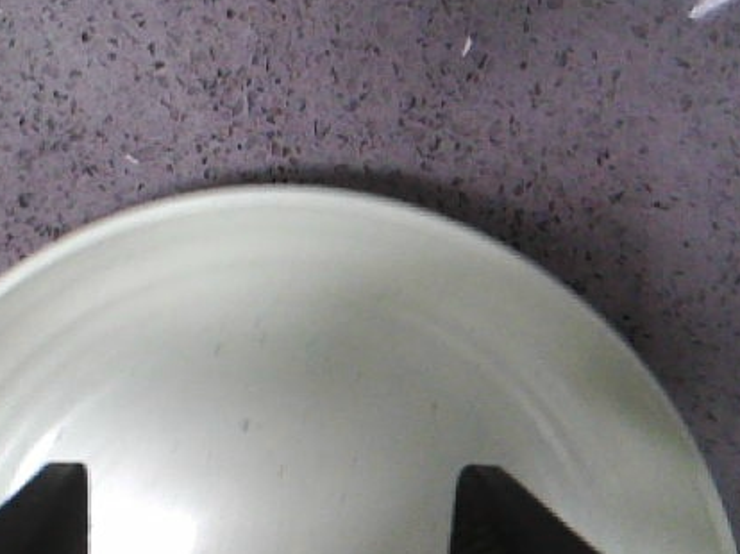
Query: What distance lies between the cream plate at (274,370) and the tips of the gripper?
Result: roughly 0.086 metres
